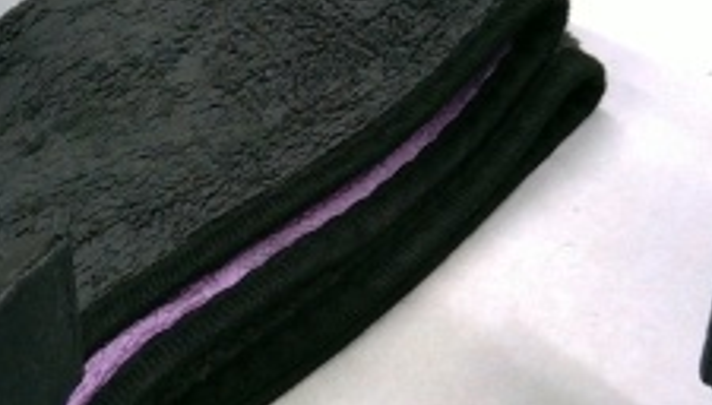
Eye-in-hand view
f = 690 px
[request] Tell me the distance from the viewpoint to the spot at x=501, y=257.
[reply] roughly 6.0 in
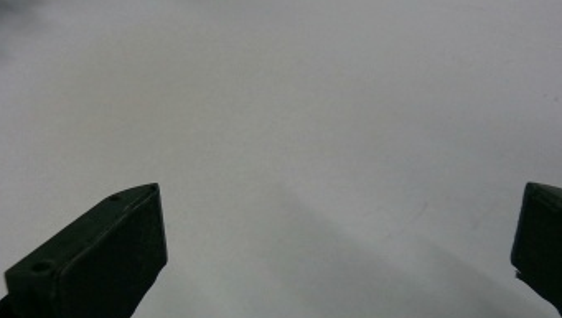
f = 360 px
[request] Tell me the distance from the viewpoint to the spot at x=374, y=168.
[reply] roughly 5.9 in
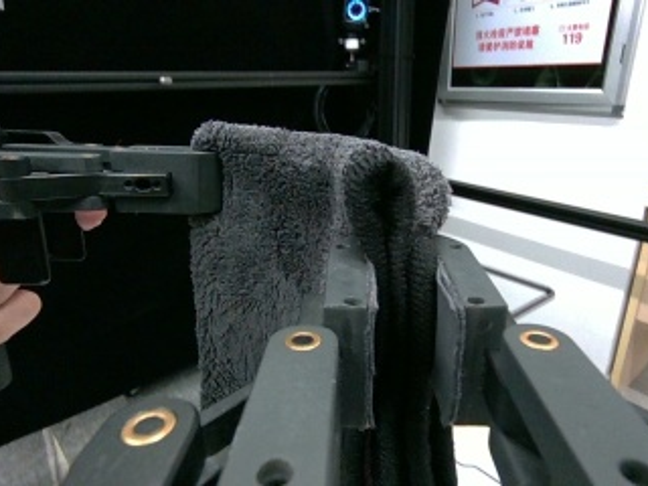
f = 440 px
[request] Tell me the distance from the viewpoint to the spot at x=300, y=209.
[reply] roughly 6.0 in
